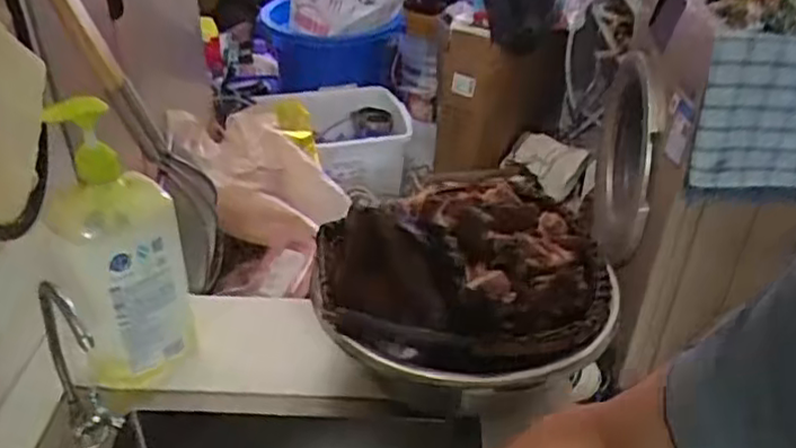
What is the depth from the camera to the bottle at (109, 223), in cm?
69.9
